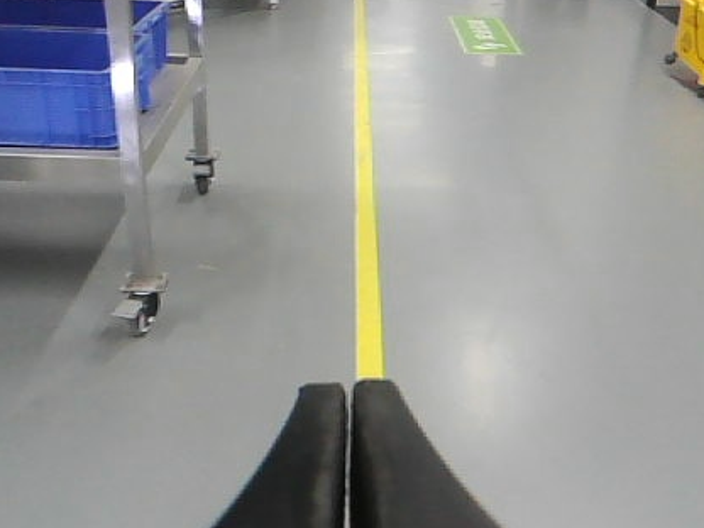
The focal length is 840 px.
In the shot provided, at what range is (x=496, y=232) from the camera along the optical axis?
7.515 ft

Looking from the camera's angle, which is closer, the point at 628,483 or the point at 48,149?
the point at 628,483

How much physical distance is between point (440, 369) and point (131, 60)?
34.02 inches

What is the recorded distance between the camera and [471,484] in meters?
1.437

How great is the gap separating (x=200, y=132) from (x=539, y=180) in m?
1.051

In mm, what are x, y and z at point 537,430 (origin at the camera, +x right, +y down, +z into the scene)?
(343, 309, 1569)

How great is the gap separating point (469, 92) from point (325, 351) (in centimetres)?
192.6

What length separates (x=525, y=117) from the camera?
3.143m

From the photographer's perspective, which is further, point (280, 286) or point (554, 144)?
point (554, 144)

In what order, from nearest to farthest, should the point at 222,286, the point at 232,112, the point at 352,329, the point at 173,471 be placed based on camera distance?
1. the point at 173,471
2. the point at 352,329
3. the point at 222,286
4. the point at 232,112

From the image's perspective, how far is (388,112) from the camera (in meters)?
3.160

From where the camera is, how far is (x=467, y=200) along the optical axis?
247.5cm

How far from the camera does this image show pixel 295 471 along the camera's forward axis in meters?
0.091

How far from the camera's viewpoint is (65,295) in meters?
1.938

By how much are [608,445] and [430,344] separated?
427 mm

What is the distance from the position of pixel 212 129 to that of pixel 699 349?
5.909ft

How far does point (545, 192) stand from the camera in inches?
99.97

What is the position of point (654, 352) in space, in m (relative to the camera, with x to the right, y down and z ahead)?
(0.642, 0.189, 1.800)

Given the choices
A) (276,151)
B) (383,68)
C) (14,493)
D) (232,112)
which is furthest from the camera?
(383,68)

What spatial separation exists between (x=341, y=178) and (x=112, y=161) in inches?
40.62

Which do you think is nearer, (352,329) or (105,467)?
(105,467)

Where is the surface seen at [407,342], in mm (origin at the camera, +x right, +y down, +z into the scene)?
(119, 170, 1807)

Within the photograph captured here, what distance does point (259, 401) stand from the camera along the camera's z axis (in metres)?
1.614
